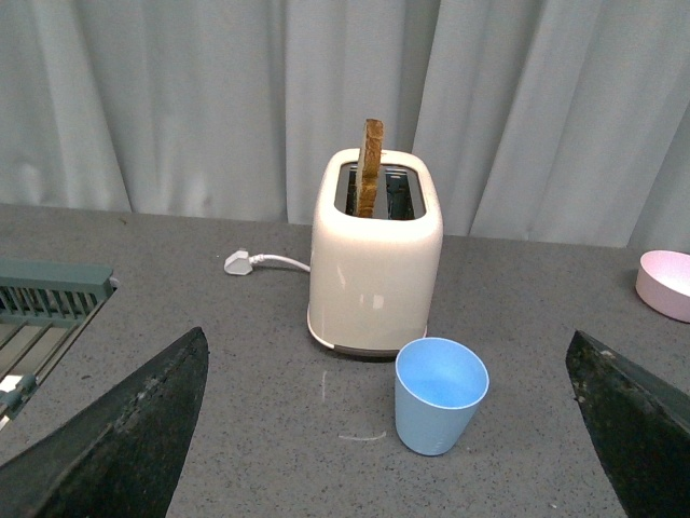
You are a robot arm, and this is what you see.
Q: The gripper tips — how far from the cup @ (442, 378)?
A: 33 cm from the fingertips.
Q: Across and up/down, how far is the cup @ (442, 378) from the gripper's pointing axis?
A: The gripper should go 8 cm right and 23 cm down.
